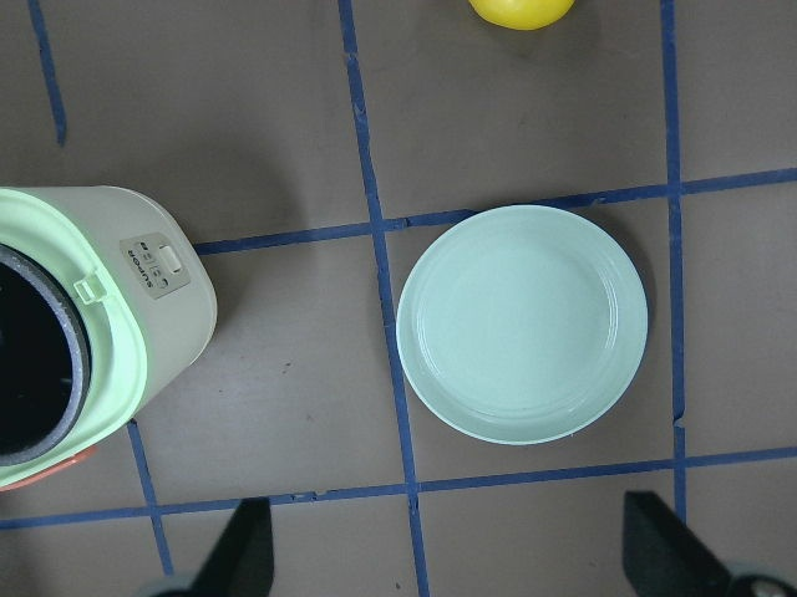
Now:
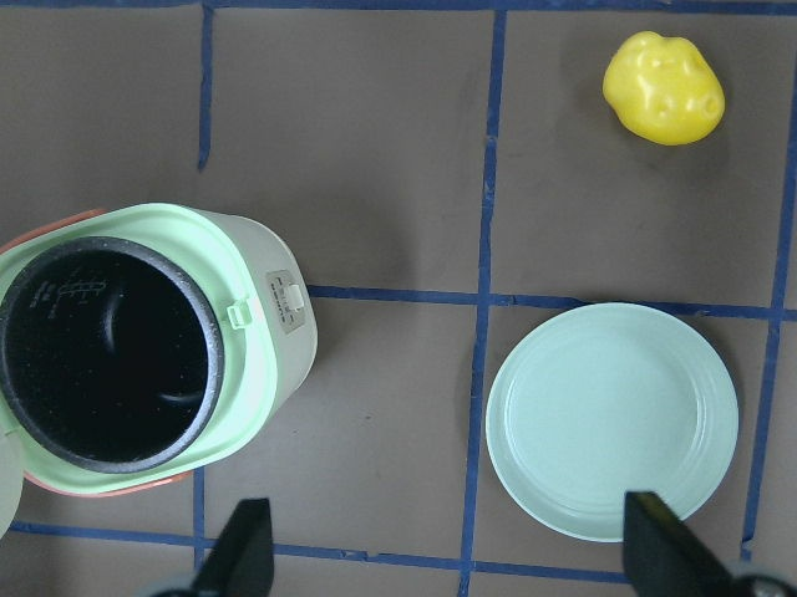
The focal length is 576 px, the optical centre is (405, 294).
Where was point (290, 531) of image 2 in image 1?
[239, 486]
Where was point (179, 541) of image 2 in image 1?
[135, 513]
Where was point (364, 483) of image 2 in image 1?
[298, 428]
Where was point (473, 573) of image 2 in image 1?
[421, 494]
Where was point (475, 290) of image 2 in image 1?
[366, 219]
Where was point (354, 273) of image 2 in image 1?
[242, 223]
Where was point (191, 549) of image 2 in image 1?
[148, 518]
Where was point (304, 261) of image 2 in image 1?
[187, 220]
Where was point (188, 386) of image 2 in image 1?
hidden
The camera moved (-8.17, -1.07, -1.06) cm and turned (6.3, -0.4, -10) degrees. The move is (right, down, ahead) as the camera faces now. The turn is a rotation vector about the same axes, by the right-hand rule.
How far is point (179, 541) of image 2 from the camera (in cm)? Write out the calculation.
Same point in image 1: (135, 513)
Lens distortion: small
Corrected for the turn = (135, 513) rotated by (-6.3, 0.4, 10) degrees = (87, 534)
Parallax in x = 87 - 179 = -92 px
Pixels from centre = 87 - 405 = -318 px
Depth = (focal length * move right - pixels from centre * move ahead) / parallax = (576 * (-8.17) - (-318) * (-1.06)) / (-92) = (-4705.92 - 337.08) / (-92) = -5043 / (-92) = 54.8 cm
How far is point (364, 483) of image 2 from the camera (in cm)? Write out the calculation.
Same point in image 1: (298, 428)
Lens distortion: small
Corrected for the turn = (298, 428) rotated by (-6.3, 0.4, 10) degrees = (271, 475)
Parallax in x = 271 - 364 = -93 px
Pixels from centre = 271 - 405 = -134 px
Depth = (focal length * move right - pixels from centre * move ahead) / parallax = (576 * (-8.17) - (-134) * (-1.06)) / (-93) = (-4705.92 - 142.04) / (-93) = -4847.96 / (-93) = 52.1 cm
